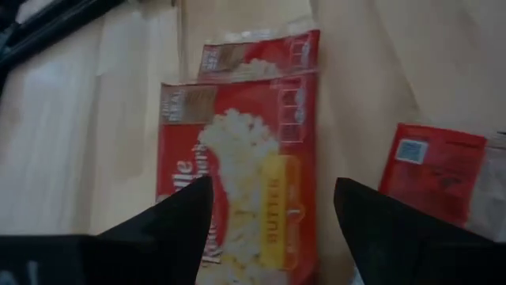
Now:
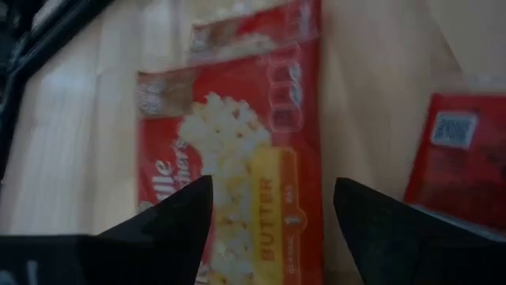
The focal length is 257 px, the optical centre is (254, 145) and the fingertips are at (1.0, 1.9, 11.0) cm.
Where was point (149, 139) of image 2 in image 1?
[169, 142]
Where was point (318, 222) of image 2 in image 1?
[312, 213]
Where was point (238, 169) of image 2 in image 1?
[251, 170]
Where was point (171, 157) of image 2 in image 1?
[191, 159]
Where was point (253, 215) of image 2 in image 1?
[261, 207]
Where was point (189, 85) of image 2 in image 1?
[210, 99]
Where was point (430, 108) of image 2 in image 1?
[396, 133]
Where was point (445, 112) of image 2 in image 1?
[406, 137]
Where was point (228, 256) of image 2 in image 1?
[239, 240]
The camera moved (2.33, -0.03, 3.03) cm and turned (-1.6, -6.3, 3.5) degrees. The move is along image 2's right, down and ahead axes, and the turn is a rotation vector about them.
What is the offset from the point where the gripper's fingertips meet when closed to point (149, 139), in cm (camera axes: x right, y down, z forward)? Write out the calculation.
Same point in image 1: (169, 142)
Lens distortion: small
Without the rotation = (169, 142) rotated by (1.6, 6.3, -3.5) degrees = (199, 139)
Disparity in x = 199 - 149 = 50 px
Pixels from centre = 199 - 254 = -55 px
Depth = (focal length · move right - pixels from centre · move ahead) / disparity = (257 · 2.33 - (-55) · 3.03) / 50 = (598.81 - (-166.65)) / 50 = 765.46 / 50 = 15.3 cm
Right of the camera = (x - centre x) · depth / focal length = (149 - 254) · 15.3 / 257 = -6.3 cm
Down from the camera = (y - centre y) · depth / focal length = (139 - 145) · 15.3 / 257 = -0.4 cm
Offset = (right, down, depth) - fingertips = (-6.3, -0.4, 15.3) - (1.0, 1.9, 11.0) = (-7.3, -2.3, 4.3) cm
Between the fingers? no
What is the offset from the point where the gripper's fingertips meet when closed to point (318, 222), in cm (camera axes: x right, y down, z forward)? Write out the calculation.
Same point in image 1: (312, 213)
Lens distortion: small
Without the rotation = (312, 213) rotated by (1.6, 6.3, -3.5) degrees = (346, 203)
Disparity in x = 346 - 318 = 28 px
Pixels from centre = 346 - 254 = 92 px
Depth = (focal length · move right - pixels from centre · move ahead) / disparity = (257 · 2.33 - 92 · 3.03) / 28 = (598.81 - 278.76) / 28 = 320.05 / 28 = 11.4 cm
Right of the camera = (x - centre x) · depth / focal length = (318 - 254) · 11.4 / 257 = 2.8 cm
Down from the camera = (y - centre y) · depth / focal length = (222 - 145) · 11.4 / 257 = 3.4 cm
Offset = (right, down, depth) - fingertips = (2.8, 3.4, 11.4) - (1.0, 1.9, 11.0) = (1.8, 1.5, 0.4) cm
Between the fingers? maybe
